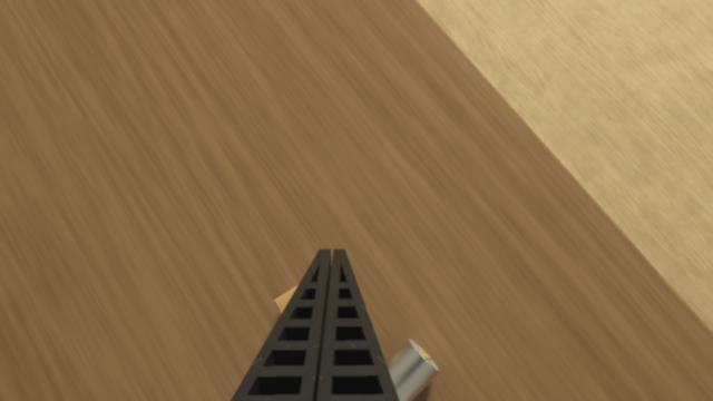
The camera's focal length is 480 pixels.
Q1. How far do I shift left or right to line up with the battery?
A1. Right 37 mm

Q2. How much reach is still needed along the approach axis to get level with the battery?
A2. 63 mm

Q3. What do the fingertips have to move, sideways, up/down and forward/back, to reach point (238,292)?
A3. Left 71 mm, then down 119 mm, then forward 122 mm

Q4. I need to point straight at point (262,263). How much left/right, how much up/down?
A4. Left 56 mm, then down 103 mm

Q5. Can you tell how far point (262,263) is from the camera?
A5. 314 mm

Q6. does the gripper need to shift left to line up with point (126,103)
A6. Yep

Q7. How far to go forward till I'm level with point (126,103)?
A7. 219 mm

